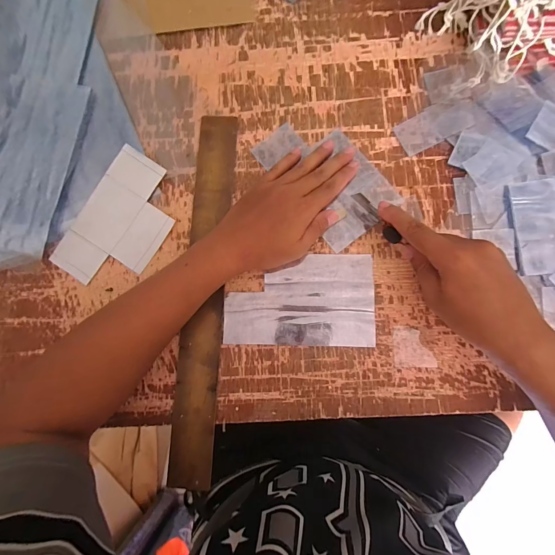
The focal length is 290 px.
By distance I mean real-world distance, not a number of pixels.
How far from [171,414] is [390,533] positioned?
10.83 inches

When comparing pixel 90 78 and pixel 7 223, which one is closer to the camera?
pixel 7 223

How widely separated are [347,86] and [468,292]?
0.988 feet

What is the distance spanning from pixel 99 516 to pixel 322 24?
0.603 m

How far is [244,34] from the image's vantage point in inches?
15.68

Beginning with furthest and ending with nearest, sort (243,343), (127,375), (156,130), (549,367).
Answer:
(156,130), (243,343), (127,375), (549,367)

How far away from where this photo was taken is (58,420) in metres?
0.261

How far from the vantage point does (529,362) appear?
241 millimetres

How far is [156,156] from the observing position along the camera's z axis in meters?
0.374

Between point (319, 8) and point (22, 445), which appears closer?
point (22, 445)

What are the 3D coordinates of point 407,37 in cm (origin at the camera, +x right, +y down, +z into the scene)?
(17.3, -32.0, 39.2)

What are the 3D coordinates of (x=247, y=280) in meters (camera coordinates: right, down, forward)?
(-0.036, 0.003, 0.349)

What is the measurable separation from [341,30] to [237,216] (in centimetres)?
30.9

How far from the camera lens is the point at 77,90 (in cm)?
37.6

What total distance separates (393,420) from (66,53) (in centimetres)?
74.5

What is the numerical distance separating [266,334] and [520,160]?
361 mm

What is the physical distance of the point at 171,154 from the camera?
0.373m

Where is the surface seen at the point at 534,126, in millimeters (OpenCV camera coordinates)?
(302, -178, 345)

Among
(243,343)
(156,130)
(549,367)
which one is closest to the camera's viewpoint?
(549,367)

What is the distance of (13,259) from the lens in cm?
35.4

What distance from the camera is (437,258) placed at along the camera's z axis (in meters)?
0.271

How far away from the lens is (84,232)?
359 millimetres

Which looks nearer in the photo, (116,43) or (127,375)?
(127,375)
